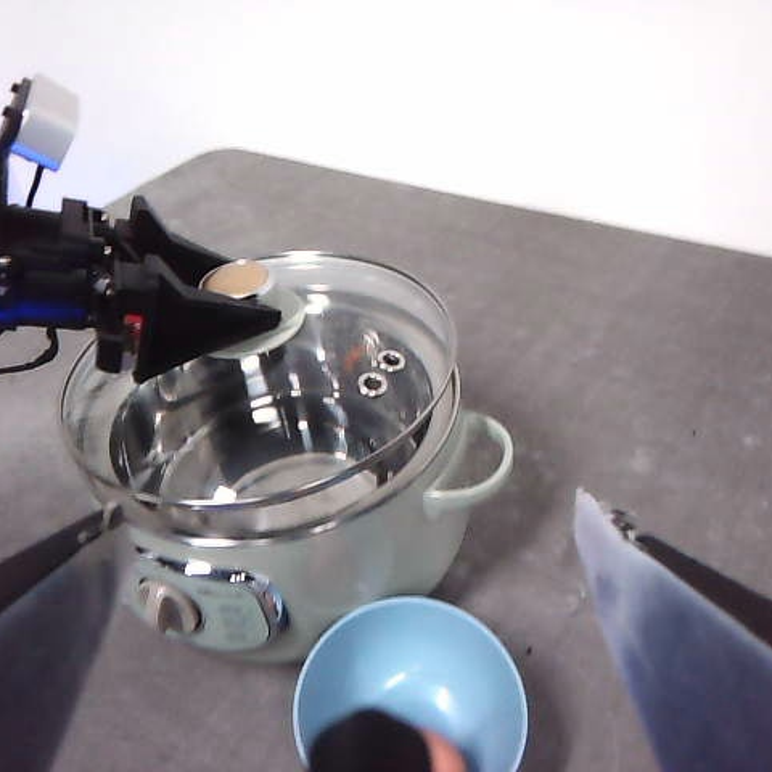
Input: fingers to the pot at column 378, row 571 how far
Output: My estimate: 282 mm.
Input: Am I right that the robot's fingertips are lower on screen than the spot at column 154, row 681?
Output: No.
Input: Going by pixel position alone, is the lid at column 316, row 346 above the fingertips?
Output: Yes.
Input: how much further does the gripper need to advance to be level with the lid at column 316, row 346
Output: It's 380 mm.
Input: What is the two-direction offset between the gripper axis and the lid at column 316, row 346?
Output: To line the gripper up with the lid at column 316, row 346 in its own frame, it should move 30 mm to the left and 91 mm down.
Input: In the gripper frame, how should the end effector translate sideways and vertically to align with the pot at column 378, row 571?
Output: It's 12 mm to the right and 171 mm down.
